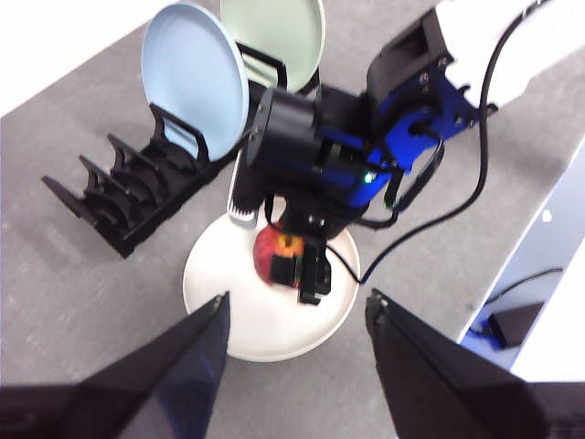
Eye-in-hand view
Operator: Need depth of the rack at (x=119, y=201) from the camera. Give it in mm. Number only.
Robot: 547
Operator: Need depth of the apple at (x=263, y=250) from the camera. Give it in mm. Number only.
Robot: 449
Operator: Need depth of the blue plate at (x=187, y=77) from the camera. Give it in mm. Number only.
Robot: 571
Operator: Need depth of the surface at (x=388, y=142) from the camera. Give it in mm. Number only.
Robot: 267
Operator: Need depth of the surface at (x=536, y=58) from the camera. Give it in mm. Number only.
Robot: 226
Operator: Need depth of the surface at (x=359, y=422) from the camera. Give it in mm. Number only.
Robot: 401
